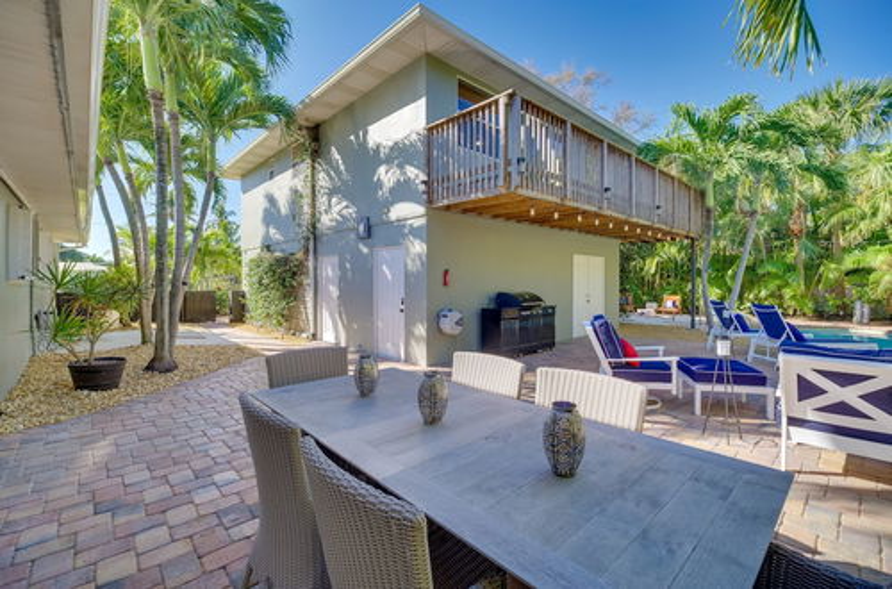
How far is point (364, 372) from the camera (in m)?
2.262
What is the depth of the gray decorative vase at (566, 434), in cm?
135.2
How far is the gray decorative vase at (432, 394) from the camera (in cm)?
182.8
